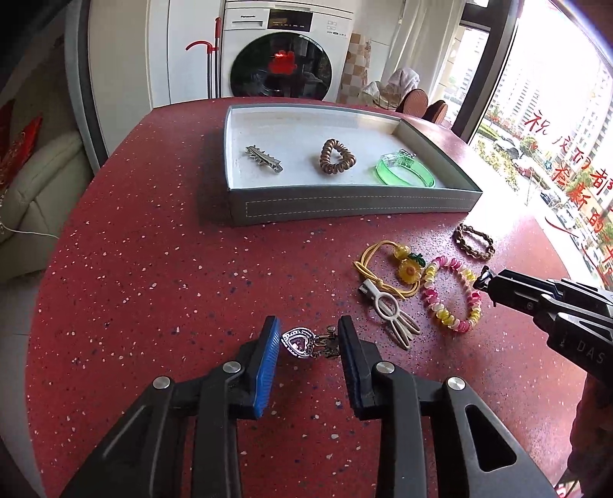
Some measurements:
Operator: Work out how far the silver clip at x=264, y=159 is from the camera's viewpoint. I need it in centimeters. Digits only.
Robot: 22.6
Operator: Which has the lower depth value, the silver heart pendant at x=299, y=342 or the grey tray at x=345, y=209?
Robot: silver heart pendant
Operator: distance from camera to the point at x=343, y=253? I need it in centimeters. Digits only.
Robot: 18.1
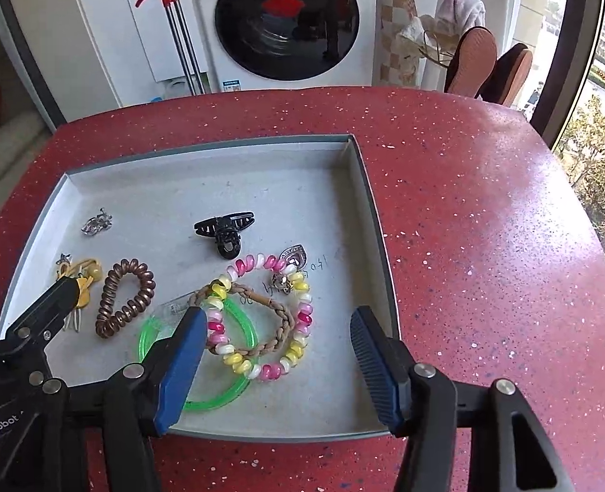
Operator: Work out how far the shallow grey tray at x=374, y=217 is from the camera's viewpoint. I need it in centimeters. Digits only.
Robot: 18.1
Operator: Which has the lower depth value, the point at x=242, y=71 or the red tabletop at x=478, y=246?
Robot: red tabletop at x=478, y=246
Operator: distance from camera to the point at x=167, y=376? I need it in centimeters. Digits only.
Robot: 7.1
